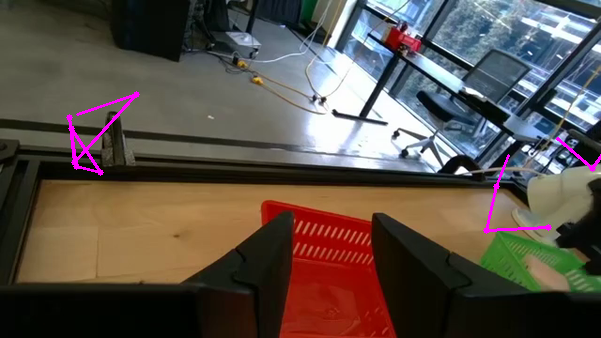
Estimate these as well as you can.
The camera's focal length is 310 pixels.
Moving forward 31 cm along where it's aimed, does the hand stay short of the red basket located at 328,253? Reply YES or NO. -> NO
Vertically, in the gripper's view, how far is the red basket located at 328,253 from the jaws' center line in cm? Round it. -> 12 cm down
